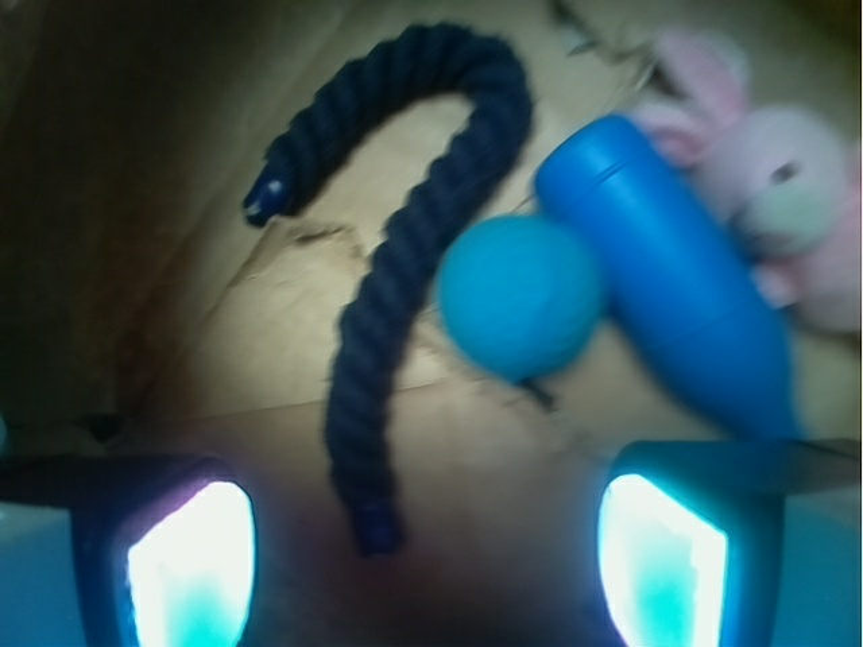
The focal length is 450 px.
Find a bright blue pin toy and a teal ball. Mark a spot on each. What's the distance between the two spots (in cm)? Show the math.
Bright blue pin toy: pixel (688, 310), depth ≈ 10.3 cm
Teal ball: pixel (519, 298), depth ≈ 10.0 cm
Difference across the image ≈ 4.2 cm
Depth difference = 10.3 - 10.0 = 0.3 cm
Distance = sqrt(difference across the image^2 + depth difference^2) = sqrt(4.2^2 + 0.3^2) = 4.2 cm
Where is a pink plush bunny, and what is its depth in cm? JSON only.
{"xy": [782, 202], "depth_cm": 9.9}
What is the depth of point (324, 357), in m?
0.14
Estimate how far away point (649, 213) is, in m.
0.10
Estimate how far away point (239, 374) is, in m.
0.14
